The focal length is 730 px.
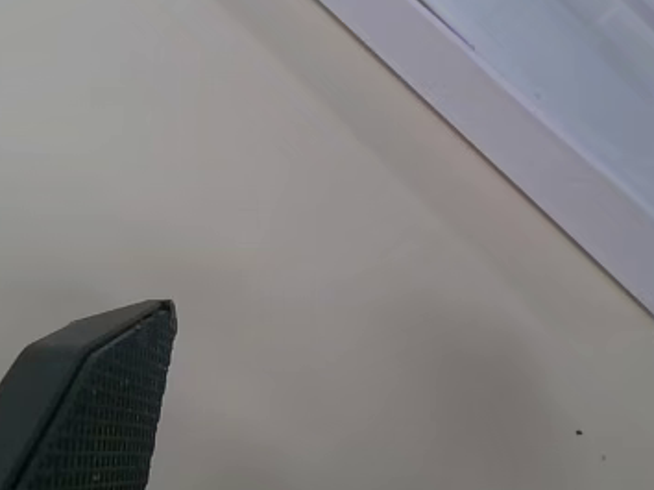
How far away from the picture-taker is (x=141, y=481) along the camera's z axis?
0.088 metres

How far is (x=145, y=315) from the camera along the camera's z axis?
0.094 m

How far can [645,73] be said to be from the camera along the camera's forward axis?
21.1 centimetres

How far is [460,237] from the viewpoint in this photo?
0.607 feet

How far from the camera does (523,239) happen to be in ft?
0.618

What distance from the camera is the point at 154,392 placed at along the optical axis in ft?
0.312

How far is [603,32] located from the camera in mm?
216

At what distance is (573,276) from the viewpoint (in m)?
0.184
